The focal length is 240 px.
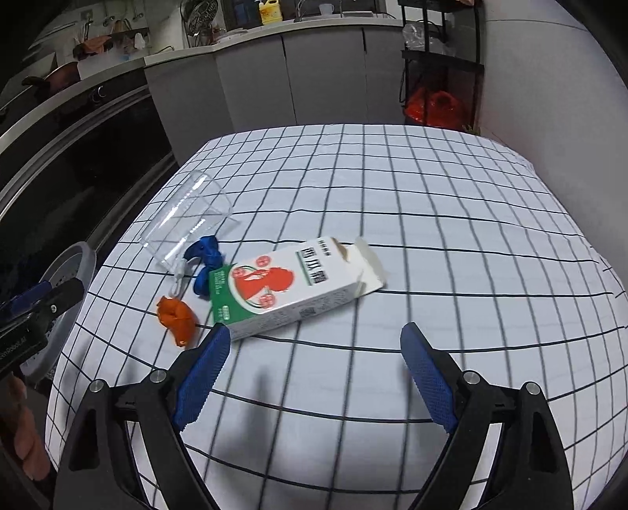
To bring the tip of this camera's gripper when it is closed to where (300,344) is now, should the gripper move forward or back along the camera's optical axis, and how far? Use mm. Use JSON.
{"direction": "forward", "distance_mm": 28}

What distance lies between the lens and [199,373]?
7.7cm

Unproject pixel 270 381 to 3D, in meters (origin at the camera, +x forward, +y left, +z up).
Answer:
(0.142, 0.029, -0.074)

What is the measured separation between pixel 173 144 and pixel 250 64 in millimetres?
559

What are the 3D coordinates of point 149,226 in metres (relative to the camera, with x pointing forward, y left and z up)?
(0.196, 0.165, 0.041)

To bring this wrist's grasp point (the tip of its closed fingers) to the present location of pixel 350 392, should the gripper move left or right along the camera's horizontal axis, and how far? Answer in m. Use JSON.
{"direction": "right", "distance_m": 0.021}

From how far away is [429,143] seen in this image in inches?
13.58

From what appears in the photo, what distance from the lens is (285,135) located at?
0.414m

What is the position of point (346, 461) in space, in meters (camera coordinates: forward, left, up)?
(0.104, -0.018, -0.111)

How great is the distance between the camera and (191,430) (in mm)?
120

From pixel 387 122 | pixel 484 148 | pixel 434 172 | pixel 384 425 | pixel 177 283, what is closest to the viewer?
pixel 384 425

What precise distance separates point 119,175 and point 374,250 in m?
0.739

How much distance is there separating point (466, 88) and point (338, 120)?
0.633 meters

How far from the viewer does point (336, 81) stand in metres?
0.853

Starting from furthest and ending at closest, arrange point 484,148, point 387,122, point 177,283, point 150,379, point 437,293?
1. point 387,122
2. point 484,148
3. point 177,283
4. point 437,293
5. point 150,379

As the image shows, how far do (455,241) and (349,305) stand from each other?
123 mm

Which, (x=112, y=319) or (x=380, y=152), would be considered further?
(x=380, y=152)

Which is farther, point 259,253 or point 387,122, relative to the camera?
point 387,122

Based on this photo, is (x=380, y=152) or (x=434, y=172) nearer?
(x=434, y=172)

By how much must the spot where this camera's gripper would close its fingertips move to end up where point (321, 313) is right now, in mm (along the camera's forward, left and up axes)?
(42, -3, 4)

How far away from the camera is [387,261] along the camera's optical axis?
19.4 cm

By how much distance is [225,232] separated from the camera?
24.7 centimetres

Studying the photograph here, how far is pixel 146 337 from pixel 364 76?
1174mm

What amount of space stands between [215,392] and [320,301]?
0.319 feet

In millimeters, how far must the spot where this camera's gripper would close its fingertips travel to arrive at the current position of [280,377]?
44

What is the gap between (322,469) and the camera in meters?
0.102

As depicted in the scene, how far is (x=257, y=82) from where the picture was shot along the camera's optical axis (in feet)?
2.919
